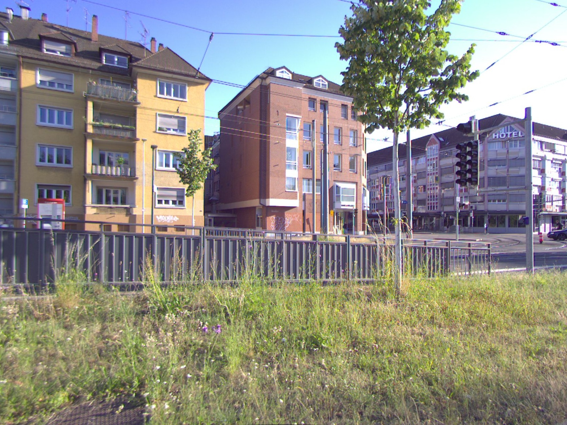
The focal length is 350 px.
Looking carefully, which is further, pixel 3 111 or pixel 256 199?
pixel 256 199

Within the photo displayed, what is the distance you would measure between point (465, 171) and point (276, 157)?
94.6 feet

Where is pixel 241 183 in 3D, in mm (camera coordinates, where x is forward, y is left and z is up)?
(43143, 5187, 3392)

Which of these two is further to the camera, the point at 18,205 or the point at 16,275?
the point at 18,205

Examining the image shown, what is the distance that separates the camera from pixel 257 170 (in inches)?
1521

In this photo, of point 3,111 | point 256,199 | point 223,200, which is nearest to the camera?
point 3,111

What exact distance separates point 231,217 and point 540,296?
44589mm

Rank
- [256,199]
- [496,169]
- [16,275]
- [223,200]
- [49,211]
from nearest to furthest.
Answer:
[16,275] < [49,211] < [256,199] < [223,200] < [496,169]

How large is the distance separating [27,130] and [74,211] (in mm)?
7563

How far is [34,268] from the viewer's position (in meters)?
4.57

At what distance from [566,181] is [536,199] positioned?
15621 millimetres

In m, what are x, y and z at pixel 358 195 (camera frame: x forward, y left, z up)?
(44.93, -9.66, 2.08)

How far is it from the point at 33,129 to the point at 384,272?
3468 centimetres

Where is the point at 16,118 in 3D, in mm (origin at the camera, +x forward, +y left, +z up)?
(29777, 22593, 7640)

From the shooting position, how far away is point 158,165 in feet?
107

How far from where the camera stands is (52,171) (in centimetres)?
3082

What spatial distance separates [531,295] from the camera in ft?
20.2

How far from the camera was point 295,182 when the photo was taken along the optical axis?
130 feet

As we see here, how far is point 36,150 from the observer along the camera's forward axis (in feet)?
100.0

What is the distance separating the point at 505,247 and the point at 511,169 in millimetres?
50979

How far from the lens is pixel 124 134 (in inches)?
1220

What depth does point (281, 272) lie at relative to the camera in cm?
610

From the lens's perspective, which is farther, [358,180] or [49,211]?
[358,180]
